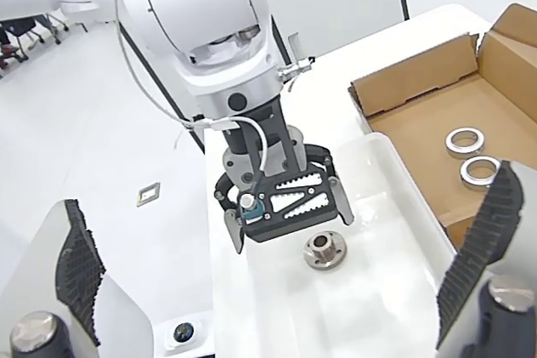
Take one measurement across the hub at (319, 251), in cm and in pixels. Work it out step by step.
Actual size ≈ 5.6 cm
Opposite edges: (304, 255), (346, 246)
Size in pixels = sqrt((346 - 304)^2 + (255 - 246)^2) = 43 px
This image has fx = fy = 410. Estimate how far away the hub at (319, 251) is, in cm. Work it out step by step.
Depth = focal length * actual size / size in pixels = 410 * 5.6 / 43 = 53.4 cm
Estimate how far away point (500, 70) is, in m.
0.610
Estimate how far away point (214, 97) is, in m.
0.323
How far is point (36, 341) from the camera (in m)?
0.076
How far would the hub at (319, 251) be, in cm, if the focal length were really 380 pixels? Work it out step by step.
Depth = focal length * actual size / size in pixels = 380 * 5.6 / 43 = 49.5 cm
